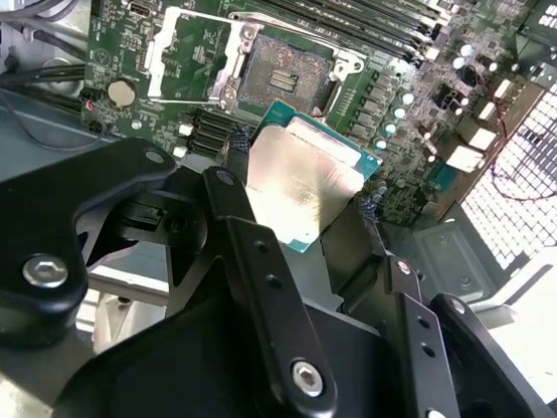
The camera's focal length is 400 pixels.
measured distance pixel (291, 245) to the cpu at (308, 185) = 0.030 m
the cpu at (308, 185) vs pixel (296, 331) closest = Pixel (296, 331)
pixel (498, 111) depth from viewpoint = 0.295 m
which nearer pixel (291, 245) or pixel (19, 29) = Pixel (291, 245)
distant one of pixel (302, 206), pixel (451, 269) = Pixel (451, 269)
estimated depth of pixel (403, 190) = 0.357 m
